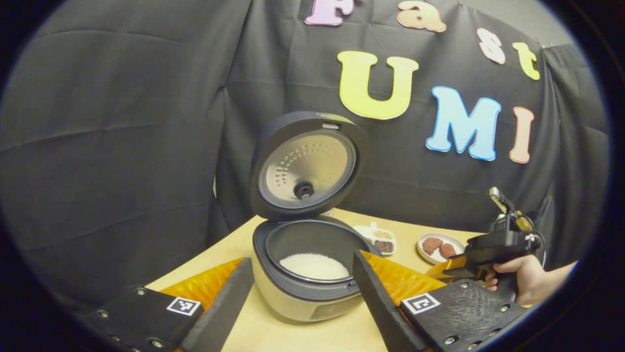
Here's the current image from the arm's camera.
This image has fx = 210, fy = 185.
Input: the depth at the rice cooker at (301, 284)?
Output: Approximately 297mm.
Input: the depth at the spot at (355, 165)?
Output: Approximately 452mm.
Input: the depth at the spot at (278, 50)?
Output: Approximately 831mm.
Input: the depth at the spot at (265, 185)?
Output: Approximately 397mm.
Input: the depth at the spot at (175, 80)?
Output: Approximately 619mm.
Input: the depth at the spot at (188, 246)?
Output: Approximately 862mm.
